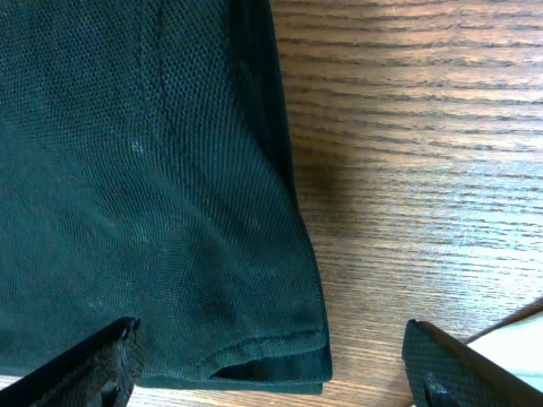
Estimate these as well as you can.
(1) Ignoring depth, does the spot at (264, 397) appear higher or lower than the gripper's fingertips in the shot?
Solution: lower
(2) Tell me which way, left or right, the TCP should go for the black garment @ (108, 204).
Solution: left
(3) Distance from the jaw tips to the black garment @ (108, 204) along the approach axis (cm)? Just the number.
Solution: 2.9
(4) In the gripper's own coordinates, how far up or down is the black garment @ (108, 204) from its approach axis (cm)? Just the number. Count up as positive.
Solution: 2.4
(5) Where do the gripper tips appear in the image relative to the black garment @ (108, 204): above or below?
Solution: below
